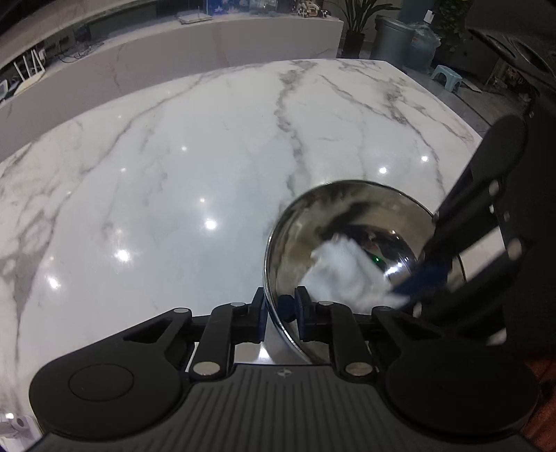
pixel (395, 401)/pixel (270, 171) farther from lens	pixel (270, 171)
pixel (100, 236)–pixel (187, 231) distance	90 millimetres
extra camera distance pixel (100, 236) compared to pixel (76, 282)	26 millimetres
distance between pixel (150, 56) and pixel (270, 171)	1185 millimetres
